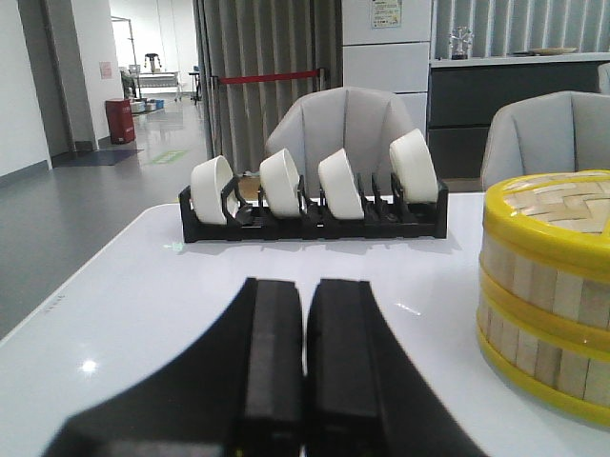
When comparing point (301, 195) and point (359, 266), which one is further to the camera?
point (301, 195)

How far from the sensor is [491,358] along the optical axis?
41.4 centimetres

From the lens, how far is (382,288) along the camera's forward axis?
0.562 meters

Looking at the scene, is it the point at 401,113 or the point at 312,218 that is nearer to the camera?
the point at 312,218

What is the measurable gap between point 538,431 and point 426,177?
0.405 metres

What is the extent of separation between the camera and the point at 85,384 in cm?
41.8

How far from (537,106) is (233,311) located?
1.143m

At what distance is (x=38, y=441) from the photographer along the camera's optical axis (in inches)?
13.99

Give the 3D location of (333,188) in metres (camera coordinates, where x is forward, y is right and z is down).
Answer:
(0.697, 0.041, -0.029)

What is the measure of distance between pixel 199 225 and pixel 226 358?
2.153ft

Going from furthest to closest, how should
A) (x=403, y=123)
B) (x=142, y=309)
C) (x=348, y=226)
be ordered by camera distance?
(x=403, y=123) > (x=348, y=226) > (x=142, y=309)

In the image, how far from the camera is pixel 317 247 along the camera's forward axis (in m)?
0.692

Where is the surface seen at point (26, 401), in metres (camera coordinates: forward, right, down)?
(0.399, -0.237, 0.165)

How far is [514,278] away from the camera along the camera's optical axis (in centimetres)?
37.6

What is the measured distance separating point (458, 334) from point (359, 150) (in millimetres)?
1135

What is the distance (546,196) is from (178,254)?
492 mm

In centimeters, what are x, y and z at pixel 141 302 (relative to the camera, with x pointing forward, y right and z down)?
(55.6, -19.4, 11.2)

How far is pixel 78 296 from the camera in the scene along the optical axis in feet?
1.894

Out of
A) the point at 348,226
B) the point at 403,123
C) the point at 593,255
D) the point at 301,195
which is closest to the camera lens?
the point at 593,255

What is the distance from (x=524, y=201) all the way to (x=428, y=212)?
1.064 feet

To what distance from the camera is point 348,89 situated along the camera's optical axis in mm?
1599

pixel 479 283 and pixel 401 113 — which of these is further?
pixel 401 113

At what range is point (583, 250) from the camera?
32.2 centimetres
